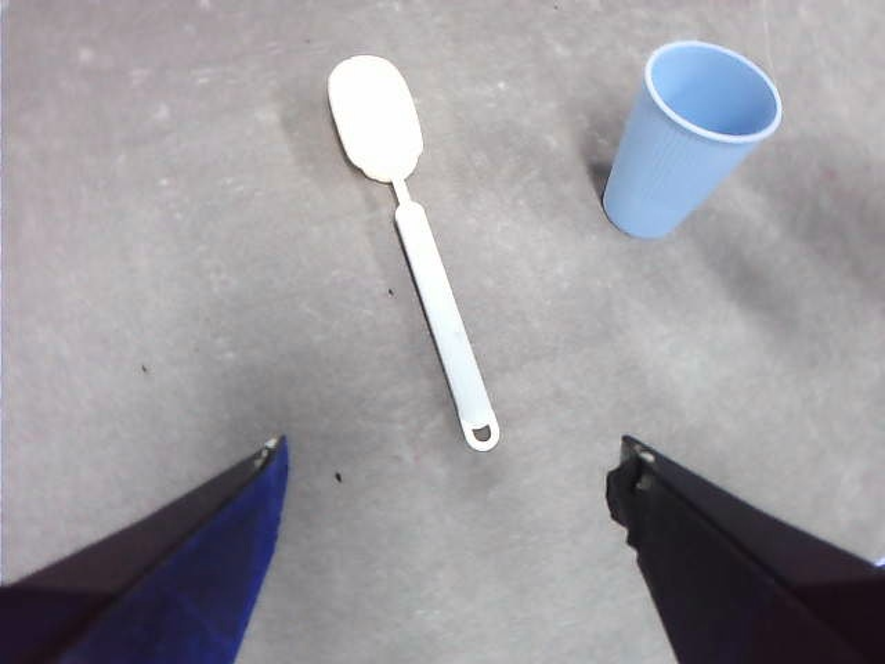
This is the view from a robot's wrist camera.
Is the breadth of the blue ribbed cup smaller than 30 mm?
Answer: No
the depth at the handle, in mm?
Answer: 358
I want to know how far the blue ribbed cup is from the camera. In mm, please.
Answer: 407
